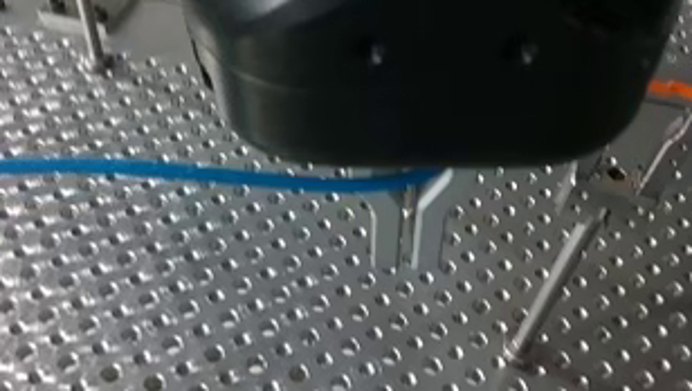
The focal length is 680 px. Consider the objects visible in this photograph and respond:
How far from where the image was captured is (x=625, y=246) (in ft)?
1.245

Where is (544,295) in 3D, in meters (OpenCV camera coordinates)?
(0.085, 0.043, 0.291)

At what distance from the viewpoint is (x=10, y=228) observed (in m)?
0.353

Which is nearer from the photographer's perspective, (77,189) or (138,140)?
(77,189)

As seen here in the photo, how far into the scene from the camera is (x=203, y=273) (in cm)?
34.5

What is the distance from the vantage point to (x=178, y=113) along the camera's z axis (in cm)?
42.0

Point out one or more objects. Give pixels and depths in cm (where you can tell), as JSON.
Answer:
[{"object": "thin post", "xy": [558, 277], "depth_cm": 27.9}, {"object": "blue cable", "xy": [133, 169]}]

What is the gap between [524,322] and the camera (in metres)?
0.309

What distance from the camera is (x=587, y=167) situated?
22.9cm

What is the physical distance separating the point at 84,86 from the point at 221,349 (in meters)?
0.208

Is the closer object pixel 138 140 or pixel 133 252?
pixel 133 252

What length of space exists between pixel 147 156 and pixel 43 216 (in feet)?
0.213

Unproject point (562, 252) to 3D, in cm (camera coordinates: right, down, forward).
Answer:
(8.6, 2.3, 27.0)

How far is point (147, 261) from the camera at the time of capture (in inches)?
13.61

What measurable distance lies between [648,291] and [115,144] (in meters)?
0.306

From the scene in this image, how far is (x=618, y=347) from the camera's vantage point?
0.335 m

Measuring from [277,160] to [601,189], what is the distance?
21.4 centimetres

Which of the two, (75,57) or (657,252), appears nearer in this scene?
(657,252)
